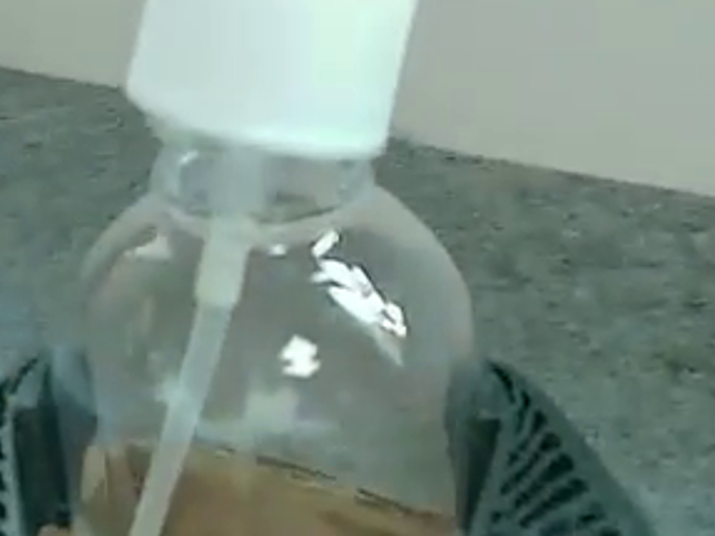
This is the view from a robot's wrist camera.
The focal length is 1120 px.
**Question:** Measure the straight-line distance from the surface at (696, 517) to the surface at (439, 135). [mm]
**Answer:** 135 mm

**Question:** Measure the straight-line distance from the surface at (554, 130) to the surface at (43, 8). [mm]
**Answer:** 159 mm

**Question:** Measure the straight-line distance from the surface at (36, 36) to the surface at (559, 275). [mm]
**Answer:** 183 mm

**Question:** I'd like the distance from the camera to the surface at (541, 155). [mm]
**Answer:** 298 mm

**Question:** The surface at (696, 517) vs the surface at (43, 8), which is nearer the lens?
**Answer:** the surface at (696, 517)

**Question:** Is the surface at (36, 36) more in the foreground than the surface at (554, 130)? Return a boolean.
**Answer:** false

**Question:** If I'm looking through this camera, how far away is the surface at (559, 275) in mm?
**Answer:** 259 mm

